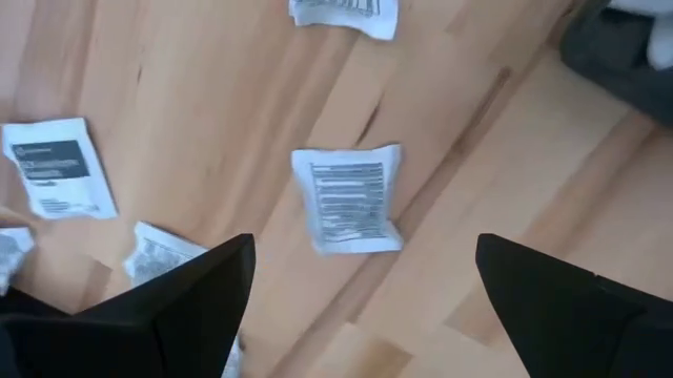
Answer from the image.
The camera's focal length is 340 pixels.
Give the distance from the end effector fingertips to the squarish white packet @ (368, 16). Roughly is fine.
around 9cm
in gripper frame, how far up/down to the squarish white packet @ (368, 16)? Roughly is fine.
up by 8cm
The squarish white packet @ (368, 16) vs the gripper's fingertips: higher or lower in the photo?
higher
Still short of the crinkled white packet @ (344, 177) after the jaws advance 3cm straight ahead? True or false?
true
